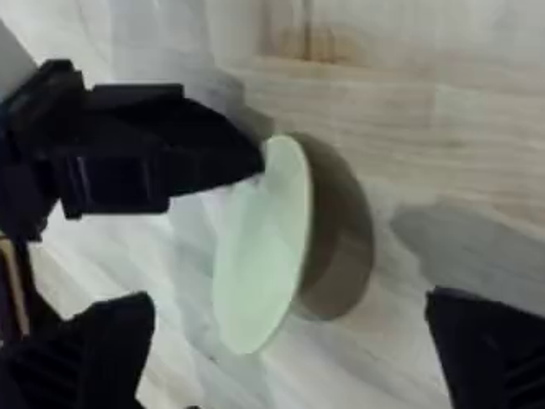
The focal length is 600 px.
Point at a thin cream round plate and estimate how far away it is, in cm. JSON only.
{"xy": [265, 233], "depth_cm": 32.3}
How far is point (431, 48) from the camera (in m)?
0.231
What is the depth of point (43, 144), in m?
0.279
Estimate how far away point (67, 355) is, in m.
0.156
